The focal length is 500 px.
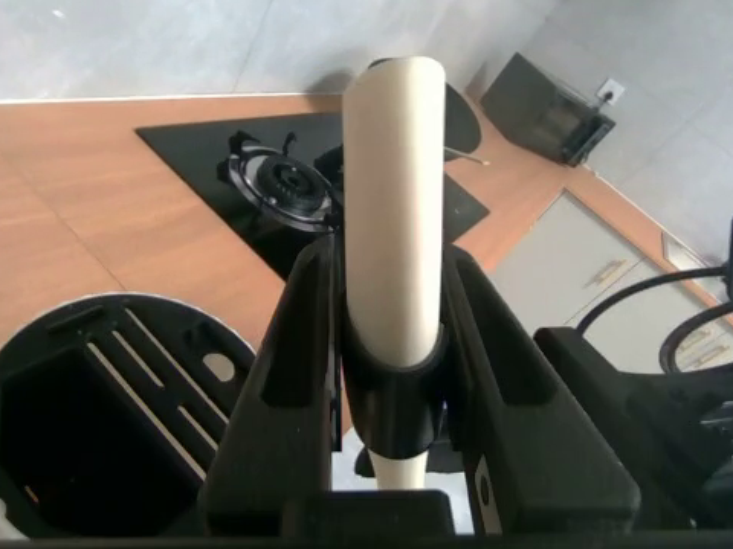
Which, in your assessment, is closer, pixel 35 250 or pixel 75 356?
pixel 75 356

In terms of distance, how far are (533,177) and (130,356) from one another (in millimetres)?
1365

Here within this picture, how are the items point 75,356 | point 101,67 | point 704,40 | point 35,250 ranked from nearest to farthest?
point 75,356, point 35,250, point 101,67, point 704,40

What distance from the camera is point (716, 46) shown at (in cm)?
143.2

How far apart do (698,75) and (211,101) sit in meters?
1.428

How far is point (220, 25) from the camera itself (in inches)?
27.32

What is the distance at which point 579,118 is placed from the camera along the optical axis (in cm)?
155.6

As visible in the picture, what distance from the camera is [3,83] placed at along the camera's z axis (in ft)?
1.753

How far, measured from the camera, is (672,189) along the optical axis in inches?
62.66

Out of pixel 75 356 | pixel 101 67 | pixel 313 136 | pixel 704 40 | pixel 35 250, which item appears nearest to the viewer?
pixel 75 356

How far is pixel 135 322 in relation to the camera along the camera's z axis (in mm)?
258

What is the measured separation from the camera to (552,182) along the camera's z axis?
4.883 ft

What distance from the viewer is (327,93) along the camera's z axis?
103.5 centimetres

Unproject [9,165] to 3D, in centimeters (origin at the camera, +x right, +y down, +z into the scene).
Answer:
(-36.5, -11.2, 49.1)

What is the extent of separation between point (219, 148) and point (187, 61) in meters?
0.133

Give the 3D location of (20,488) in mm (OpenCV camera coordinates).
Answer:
(-135, 84, 186)

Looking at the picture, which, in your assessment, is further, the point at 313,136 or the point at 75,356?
the point at 313,136

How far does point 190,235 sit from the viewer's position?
565mm

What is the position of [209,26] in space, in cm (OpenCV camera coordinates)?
(-21.8, -34.5, 68.3)

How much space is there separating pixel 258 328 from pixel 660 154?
1.536m

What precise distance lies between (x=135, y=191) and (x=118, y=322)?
365 millimetres

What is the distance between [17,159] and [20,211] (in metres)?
0.074

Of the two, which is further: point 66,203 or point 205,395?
point 66,203
